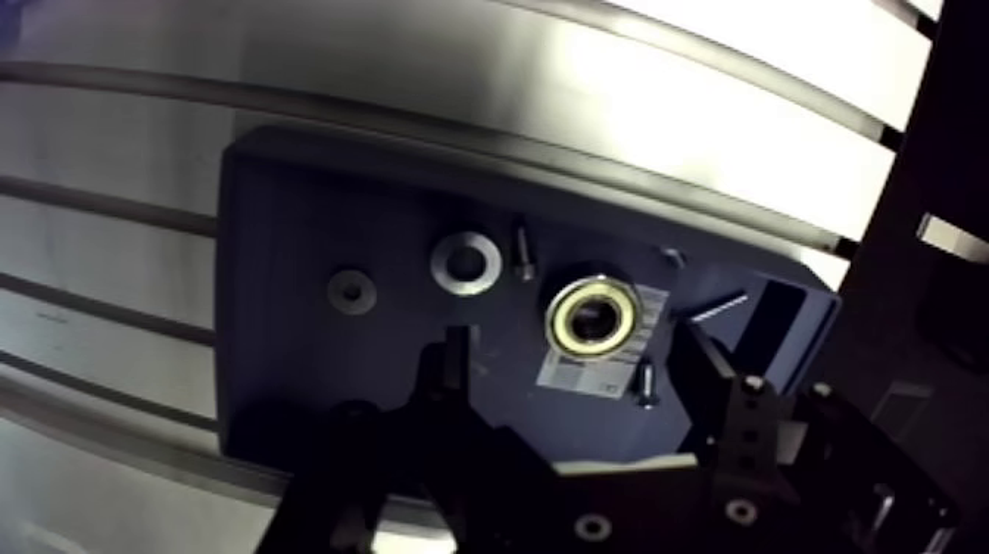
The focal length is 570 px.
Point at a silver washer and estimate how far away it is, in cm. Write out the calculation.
Location: (468, 239)
Edges: (430, 263), (501, 263)
Size in pixels = 501 - 430 = 71 px
Actual size ~ 2.3 cm
Distance = focal length * actual size / size in pixels = 570 * 2.3 / 71 = 18.5 cm
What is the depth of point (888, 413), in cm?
139.9
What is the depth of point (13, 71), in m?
0.16
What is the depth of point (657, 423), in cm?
22.5
